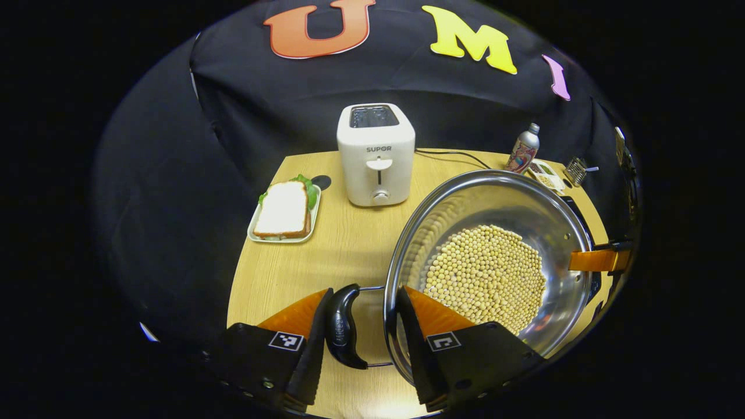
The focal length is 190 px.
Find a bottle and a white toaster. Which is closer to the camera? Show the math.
Bottle: pixel (522, 149), depth ≈ 30.6 cm
White toaster: pixel (376, 154), depth ≈ 24.1 cm
Compare the depths: 24.1 < 30.6
Answer: white toaster
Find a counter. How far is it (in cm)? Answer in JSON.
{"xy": [344, 244], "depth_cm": 29.1}
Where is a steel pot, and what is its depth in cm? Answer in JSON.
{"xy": [489, 265], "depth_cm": 15.9}
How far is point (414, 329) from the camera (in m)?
0.072
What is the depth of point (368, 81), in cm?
37.1
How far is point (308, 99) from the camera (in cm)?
39.3
